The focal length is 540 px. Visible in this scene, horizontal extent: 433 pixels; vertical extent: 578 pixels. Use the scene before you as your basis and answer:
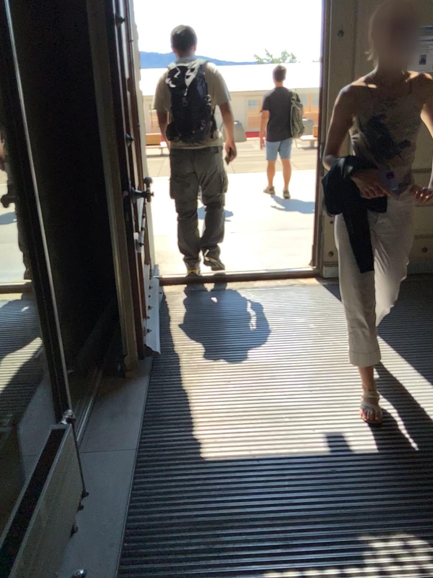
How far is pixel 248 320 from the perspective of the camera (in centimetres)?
350

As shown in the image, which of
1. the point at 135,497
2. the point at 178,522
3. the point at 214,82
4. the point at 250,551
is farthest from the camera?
the point at 214,82

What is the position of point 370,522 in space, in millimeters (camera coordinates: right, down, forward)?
(541, 820, 1886)

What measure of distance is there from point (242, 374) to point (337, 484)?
939 millimetres

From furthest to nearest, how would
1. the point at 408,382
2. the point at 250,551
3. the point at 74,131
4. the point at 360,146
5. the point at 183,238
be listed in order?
the point at 183,238, the point at 74,131, the point at 408,382, the point at 360,146, the point at 250,551

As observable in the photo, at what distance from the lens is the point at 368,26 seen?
221 centimetres

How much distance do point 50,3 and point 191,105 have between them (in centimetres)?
105

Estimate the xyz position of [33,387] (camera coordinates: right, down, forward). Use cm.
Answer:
(-97, 52, 284)

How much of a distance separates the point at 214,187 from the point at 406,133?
1996 millimetres

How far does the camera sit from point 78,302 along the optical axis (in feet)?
11.2

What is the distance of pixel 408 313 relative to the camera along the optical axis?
3559 mm

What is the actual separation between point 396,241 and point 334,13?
84.8 inches

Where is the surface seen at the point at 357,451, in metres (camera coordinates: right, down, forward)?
(0.59, 0.68, 2.26)

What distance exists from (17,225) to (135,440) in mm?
1059

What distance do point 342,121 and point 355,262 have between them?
63 centimetres

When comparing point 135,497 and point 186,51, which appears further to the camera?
point 186,51

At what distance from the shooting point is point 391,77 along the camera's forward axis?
221 cm

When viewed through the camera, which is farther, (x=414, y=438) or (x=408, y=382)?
(x=408, y=382)

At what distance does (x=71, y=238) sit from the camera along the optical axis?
3464 millimetres

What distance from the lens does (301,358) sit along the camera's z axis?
3027 millimetres

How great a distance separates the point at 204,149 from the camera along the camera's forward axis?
3.90 meters

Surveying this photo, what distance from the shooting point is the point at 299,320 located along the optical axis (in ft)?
11.5

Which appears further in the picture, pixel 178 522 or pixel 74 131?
pixel 74 131
